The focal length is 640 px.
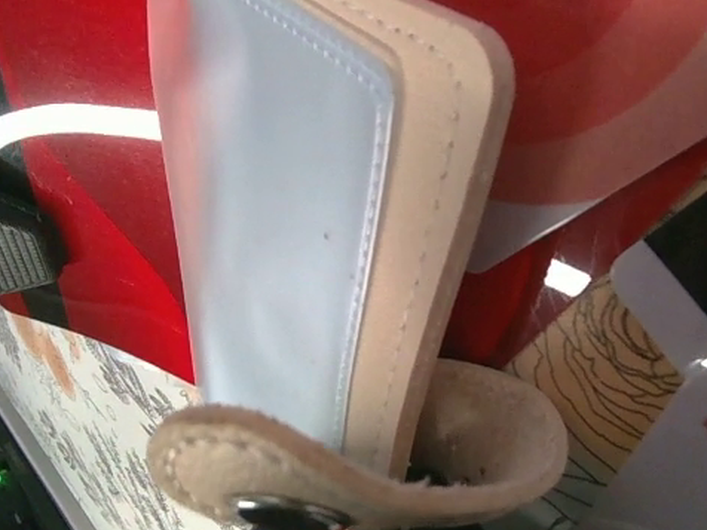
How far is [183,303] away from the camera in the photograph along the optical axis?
12.2 centimetres

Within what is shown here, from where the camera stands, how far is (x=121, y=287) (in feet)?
0.420

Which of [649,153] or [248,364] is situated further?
[248,364]

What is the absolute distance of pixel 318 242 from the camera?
7.6cm

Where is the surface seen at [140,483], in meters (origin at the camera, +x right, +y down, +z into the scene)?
(-0.075, 0.077, 0.223)

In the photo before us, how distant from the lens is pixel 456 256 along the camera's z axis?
62 mm

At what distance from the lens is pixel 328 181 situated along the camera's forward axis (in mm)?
69

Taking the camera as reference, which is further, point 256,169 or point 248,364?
point 248,364

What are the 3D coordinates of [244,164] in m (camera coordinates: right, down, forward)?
(-0.014, -0.013, 0.084)

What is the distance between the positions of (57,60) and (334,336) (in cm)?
6.7

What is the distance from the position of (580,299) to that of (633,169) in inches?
0.56

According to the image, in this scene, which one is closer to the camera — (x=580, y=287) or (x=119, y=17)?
(x=580, y=287)

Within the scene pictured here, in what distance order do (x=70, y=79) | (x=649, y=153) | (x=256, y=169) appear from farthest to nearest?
(x=70, y=79), (x=256, y=169), (x=649, y=153)

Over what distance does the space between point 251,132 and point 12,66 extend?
5.5 centimetres

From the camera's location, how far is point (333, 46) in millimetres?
62

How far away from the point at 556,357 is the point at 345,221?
0.087 ft

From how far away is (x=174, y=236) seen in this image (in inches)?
4.46

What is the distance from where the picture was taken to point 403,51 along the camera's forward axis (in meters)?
0.056

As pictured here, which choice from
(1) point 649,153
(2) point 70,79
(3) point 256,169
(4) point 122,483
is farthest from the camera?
(4) point 122,483

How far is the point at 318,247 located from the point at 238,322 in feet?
0.112

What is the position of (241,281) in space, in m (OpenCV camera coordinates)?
(-0.017, 0.003, 0.098)

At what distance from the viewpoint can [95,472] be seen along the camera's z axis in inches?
10.86

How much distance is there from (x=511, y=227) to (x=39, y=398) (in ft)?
1.038
